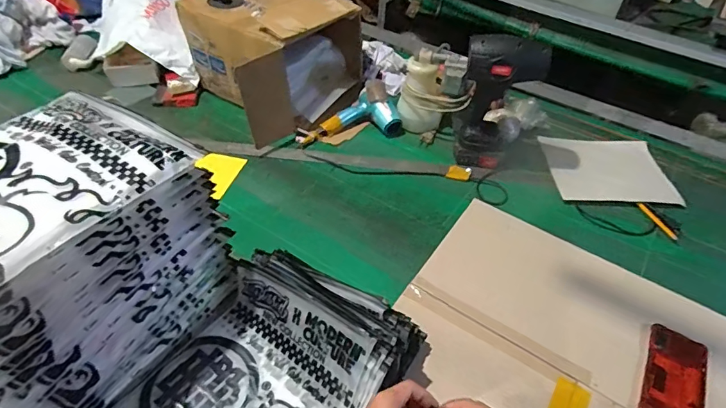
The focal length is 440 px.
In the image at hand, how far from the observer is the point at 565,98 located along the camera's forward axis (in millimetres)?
1210

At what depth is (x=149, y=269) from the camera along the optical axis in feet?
1.884

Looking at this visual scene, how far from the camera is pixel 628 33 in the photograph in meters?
1.584

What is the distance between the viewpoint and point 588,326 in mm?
738

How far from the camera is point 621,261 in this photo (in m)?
0.824

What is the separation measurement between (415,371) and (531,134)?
66.0 centimetres

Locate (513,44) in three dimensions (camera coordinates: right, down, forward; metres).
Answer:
(0.279, -0.296, 0.797)

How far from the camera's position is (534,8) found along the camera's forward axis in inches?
67.87

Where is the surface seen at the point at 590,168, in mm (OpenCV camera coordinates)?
(517, -82, 979)

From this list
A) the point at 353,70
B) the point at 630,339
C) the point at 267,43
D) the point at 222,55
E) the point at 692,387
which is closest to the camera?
the point at 692,387

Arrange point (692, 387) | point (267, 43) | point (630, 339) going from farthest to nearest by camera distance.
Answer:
point (267, 43), point (630, 339), point (692, 387)

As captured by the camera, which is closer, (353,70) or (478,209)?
(478,209)

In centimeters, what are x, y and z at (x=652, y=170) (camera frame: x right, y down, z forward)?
(65.8, -7.8, 97.6)

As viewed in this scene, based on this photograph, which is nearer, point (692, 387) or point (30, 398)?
point (30, 398)

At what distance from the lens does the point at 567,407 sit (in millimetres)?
632

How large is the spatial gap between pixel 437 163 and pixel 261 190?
408 millimetres

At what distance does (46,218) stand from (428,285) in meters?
0.555

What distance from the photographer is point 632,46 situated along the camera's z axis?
1615 millimetres

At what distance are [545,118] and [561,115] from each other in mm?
53

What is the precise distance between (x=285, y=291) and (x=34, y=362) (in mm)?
288

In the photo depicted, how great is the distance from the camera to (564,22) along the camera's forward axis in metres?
1.681

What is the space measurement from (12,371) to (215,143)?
0.639m

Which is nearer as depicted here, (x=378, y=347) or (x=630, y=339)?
(x=378, y=347)
